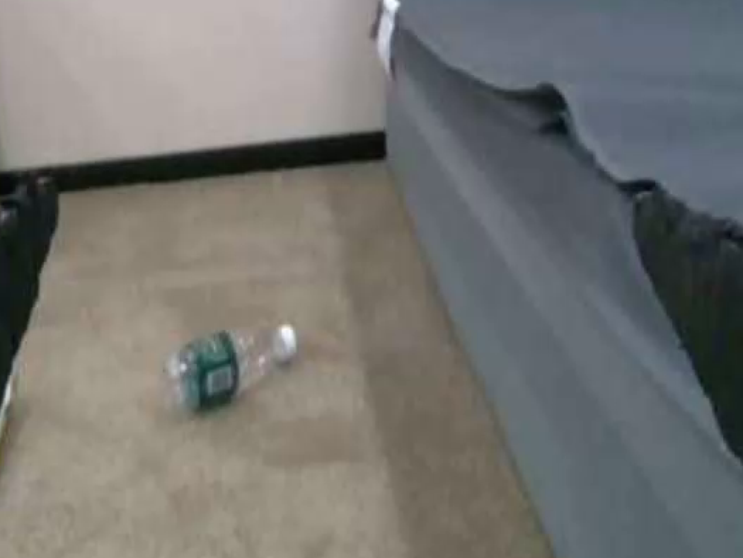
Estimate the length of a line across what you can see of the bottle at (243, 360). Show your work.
True size ≈ 16.9 cm
Opposite edges: (175, 386), (296, 340)
Size in pixels = √((296 − 175)² + (386 − 340)²) = 129 px
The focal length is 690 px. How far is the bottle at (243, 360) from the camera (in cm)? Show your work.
Depth = focal length × true size ÷ size in pixels = 690 × 16.9 ÷ 129 = 90.4 cm
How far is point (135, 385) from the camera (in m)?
0.898
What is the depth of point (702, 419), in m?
0.333
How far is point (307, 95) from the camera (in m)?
1.466
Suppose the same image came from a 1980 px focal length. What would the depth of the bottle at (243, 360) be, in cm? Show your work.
Depth = focal length × true size ÷ size in pixels = 1980 × 16.9 ÷ 129 = 259.4 cm
